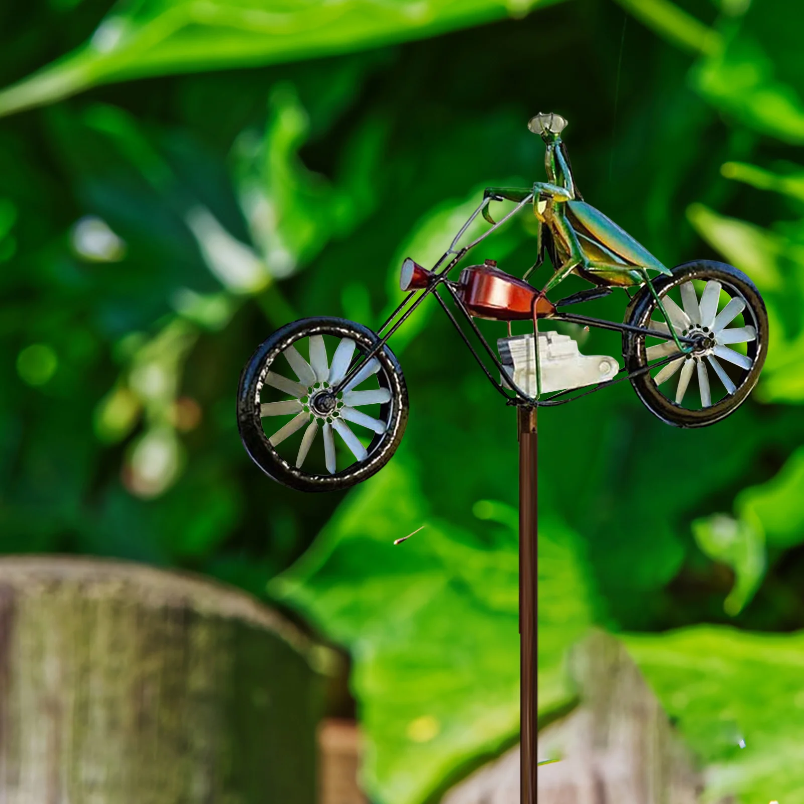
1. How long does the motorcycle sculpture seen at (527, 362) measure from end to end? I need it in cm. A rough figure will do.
34 cm.
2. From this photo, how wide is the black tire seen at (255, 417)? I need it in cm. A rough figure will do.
11 cm.
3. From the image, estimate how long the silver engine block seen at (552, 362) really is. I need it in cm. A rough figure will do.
8 cm.
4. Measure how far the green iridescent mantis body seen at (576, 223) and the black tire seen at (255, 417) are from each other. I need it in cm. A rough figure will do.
24 cm.
